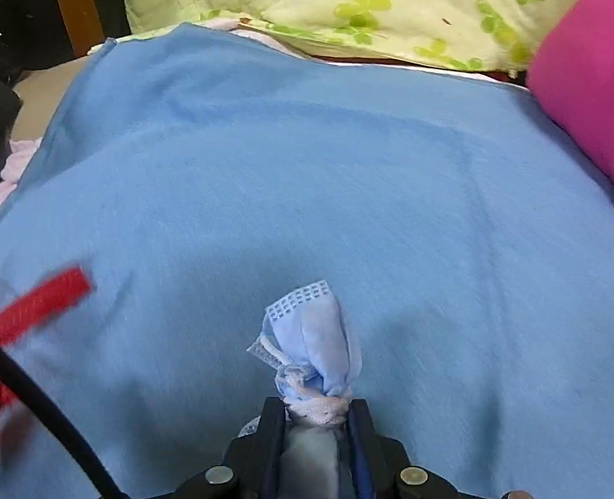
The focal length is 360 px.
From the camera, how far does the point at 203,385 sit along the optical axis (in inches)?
6.61

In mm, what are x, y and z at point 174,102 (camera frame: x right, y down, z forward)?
(-162, -190, 398)

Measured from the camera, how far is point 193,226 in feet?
0.817

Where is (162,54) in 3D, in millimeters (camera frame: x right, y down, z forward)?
(-192, -276, 408)

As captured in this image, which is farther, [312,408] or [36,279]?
[36,279]

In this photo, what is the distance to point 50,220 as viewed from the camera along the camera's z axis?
11.38 inches

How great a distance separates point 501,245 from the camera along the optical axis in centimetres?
21.1

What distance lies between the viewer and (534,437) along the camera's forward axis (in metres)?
0.128

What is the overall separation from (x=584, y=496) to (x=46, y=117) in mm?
754

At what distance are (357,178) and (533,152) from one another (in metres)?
0.204

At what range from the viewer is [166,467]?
0.139 m

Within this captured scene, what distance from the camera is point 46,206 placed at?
12.13 inches

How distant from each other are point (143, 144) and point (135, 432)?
1.023 feet

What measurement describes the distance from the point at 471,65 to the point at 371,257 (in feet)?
1.747

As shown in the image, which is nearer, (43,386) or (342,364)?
(342,364)

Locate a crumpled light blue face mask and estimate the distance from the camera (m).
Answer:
[311,351], 0.116 m

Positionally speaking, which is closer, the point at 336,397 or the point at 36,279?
the point at 336,397

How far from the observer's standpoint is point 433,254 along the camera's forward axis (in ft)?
0.689
